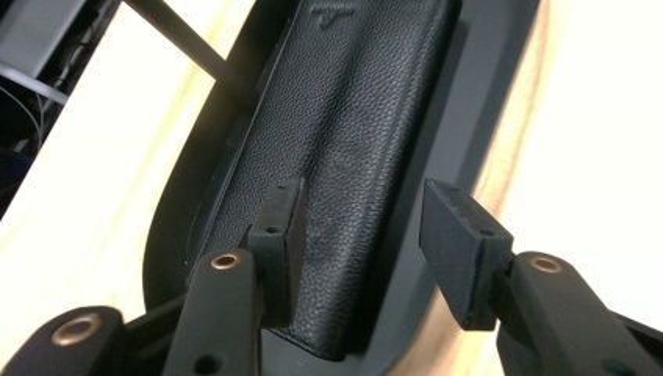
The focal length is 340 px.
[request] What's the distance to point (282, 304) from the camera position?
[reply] 3.1 inches
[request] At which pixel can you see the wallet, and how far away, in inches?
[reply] (344, 141), 6.7 inches
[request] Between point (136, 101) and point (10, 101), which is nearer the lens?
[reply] point (136, 101)
